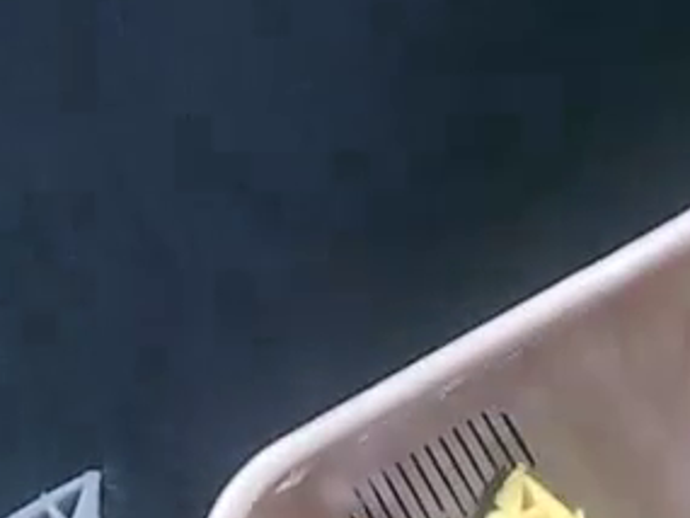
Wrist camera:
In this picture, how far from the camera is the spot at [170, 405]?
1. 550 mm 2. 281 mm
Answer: 2.
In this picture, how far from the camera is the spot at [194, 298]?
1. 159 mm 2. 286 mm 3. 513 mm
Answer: 2.
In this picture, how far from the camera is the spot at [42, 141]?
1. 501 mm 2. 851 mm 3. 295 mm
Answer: 3.
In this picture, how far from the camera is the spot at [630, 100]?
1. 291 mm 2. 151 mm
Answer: 1.
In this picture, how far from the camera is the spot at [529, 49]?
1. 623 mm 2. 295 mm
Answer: 2.
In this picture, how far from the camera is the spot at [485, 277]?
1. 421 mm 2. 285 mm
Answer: 2.
